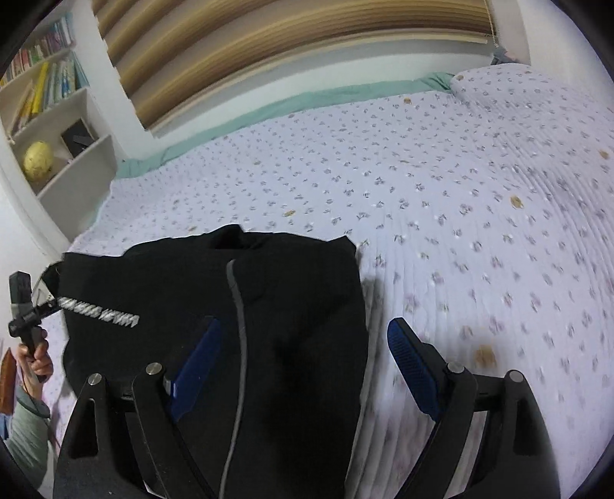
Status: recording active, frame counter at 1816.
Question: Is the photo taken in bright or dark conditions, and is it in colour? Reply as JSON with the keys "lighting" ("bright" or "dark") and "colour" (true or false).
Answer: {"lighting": "bright", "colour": true}

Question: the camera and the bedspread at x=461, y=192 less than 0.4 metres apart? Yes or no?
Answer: yes

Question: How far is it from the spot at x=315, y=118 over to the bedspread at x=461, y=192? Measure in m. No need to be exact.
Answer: 0.48

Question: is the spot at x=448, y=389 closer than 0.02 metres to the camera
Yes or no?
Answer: no

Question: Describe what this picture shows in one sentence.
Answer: A black garment with a pale stripe lies on a bed with a pale floral cover, with gripper fingers at the bottom edge, a hand holding another gripper at the left, and shelves of books in the background.

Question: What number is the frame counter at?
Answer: Frame 1816

